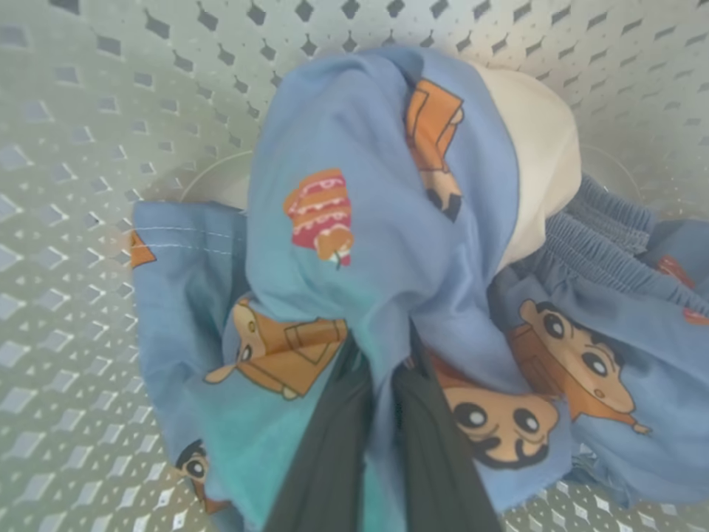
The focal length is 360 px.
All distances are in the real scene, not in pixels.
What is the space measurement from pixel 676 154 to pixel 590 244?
0.058 metres

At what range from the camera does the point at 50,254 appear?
0.101m

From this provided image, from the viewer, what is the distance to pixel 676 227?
128 millimetres

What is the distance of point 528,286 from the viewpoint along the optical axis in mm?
122

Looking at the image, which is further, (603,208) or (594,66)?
(603,208)

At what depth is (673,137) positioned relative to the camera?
12.4 cm

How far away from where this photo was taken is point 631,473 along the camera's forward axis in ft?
0.358

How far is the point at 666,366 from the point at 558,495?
122 mm

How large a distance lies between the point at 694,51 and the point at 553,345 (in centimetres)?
9.6

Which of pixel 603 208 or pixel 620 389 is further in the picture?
pixel 603 208

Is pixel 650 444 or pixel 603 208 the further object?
pixel 603 208

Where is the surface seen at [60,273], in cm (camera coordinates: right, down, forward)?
(-7.9, 0.2, 10.5)

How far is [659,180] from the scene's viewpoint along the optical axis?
137mm

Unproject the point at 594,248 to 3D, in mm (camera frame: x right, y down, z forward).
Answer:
(82, -6, 118)

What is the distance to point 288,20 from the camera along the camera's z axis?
82 mm

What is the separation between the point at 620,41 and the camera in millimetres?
93

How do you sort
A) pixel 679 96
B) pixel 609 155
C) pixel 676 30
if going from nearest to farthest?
pixel 676 30 < pixel 679 96 < pixel 609 155

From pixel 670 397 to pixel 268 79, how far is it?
0.144 metres

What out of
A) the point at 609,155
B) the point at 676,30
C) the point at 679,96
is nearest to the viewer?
the point at 676,30

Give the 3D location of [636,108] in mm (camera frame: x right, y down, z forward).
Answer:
(99, -56, 117)

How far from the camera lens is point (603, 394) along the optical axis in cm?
10.3

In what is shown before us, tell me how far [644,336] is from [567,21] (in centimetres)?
8.9

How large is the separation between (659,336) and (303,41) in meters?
0.123
